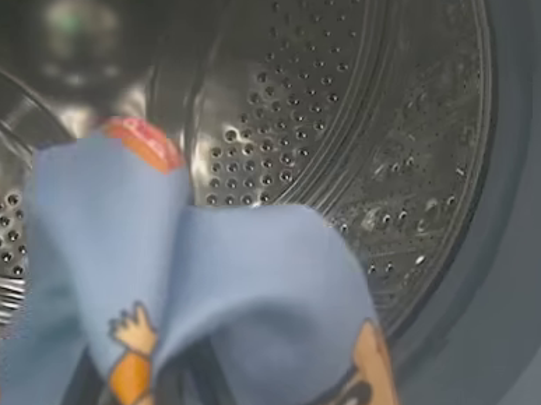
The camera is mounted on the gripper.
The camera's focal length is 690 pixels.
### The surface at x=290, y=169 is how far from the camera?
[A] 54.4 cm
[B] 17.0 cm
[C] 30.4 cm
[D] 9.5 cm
[A] 54.4 cm

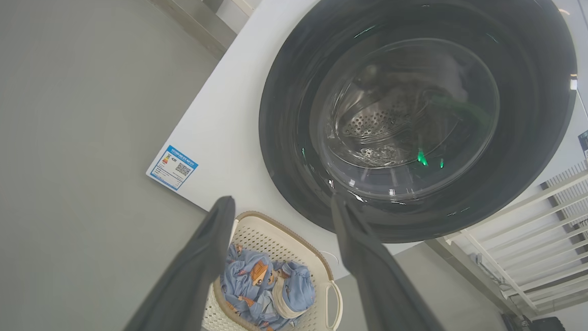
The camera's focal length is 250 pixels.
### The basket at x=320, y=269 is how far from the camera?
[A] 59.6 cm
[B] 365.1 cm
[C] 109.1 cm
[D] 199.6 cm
[A] 59.6 cm

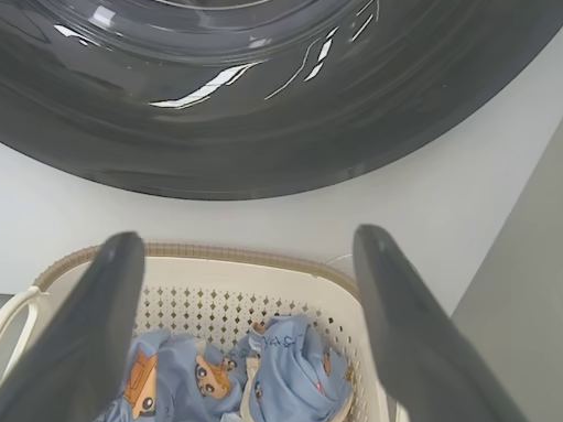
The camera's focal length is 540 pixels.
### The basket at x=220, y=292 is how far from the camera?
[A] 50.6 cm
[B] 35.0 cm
[A] 50.6 cm

